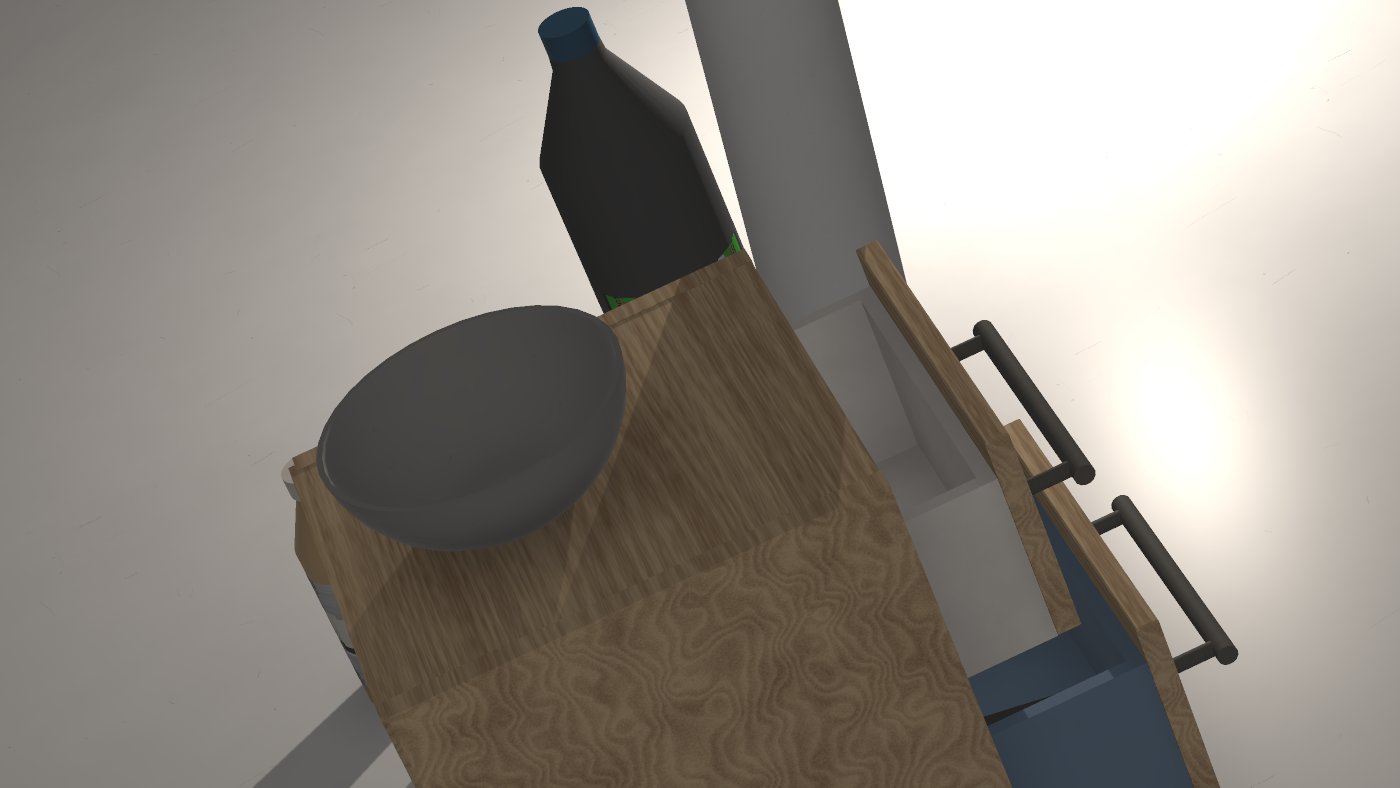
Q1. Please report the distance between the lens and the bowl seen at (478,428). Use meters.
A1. 2.0

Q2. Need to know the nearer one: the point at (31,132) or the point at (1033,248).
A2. point at (1033,248)

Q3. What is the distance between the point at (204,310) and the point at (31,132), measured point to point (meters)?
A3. 0.4

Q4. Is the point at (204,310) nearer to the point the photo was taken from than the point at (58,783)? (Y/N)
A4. N

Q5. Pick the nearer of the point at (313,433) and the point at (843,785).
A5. point at (843,785)

